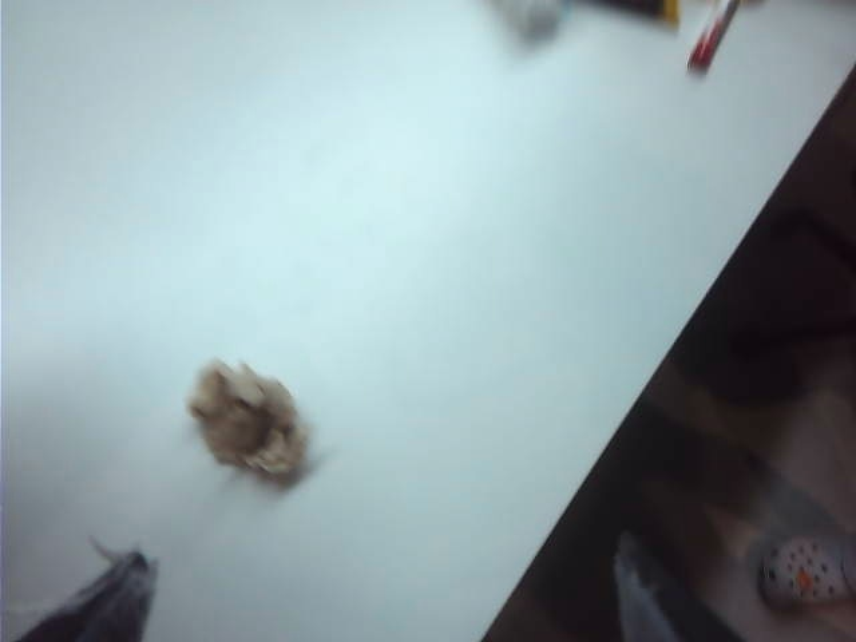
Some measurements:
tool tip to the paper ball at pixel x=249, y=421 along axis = 167 millimeters
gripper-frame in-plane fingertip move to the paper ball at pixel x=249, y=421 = left: 83 millimeters, down: 104 millimeters
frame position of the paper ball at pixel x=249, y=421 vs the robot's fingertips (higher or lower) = higher
